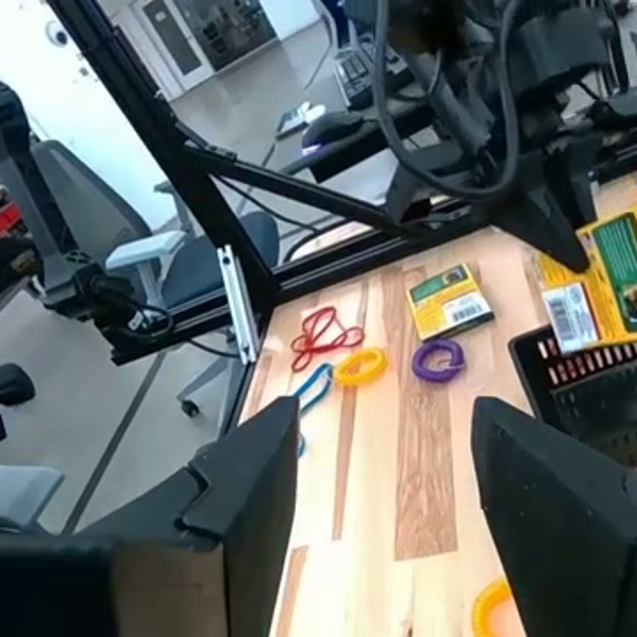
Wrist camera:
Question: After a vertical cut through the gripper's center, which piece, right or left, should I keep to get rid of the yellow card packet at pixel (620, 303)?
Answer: left

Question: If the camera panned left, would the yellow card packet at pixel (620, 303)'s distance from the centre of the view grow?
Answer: yes

